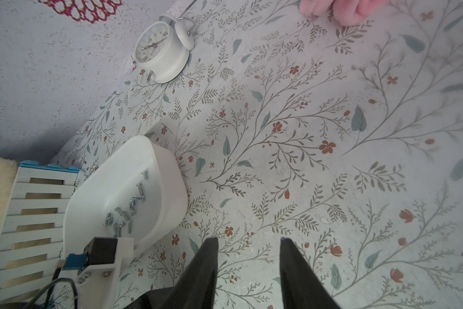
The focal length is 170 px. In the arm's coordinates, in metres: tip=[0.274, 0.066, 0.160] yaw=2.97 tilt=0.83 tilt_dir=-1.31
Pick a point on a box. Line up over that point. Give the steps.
Box: pixel (162, 170)
Going straight down, the gripper lands at: (297, 222)
Offset right in the image: about -0.183 m
Offset up in the image: about 0.064 m
Image right, in the arm's axes = (cos(yaw), sin(yaw)) = (cos(2.97), sin(2.97)) = (-0.985, 0.171)
Image up, in the arm's axes = (-sin(yaw), cos(yaw)) = (-0.171, -0.985)
Move = offset right * image right + offset up * image up = -0.183 * (-0.985, 0.171) + 0.064 * (-0.171, -0.985) = (0.169, -0.094) m
New position = tip + move = (0.274, 0.066) + (0.169, -0.094) = (0.443, -0.028) m
Distance to move = sqrt(0.169^2 + (-0.094)^2) = 0.193 m
Lined up to begin with (within 0.02 m)? 0.193 >= 0.02, so no
